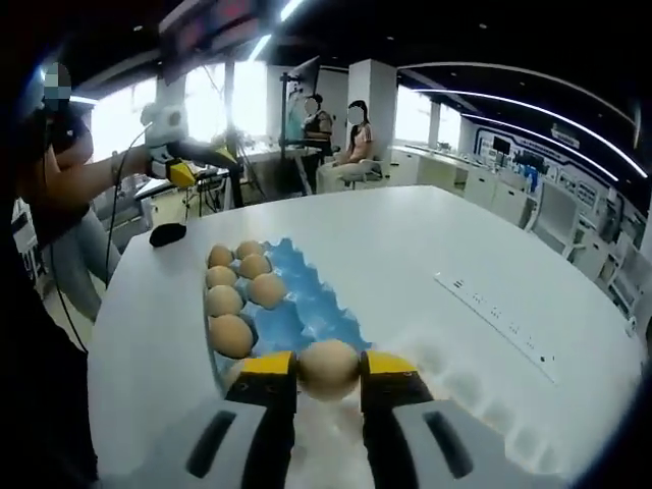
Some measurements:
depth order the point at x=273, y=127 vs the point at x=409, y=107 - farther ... The point at x=409, y=107
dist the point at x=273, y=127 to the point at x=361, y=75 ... 6.8 feet
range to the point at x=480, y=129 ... 16.6 feet
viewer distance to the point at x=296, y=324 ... 0.7 feet
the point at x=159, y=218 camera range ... 7.6 feet
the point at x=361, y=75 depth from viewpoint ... 10.3 feet
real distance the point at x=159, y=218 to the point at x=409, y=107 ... 20.1 feet
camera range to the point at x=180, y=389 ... 0.5 feet
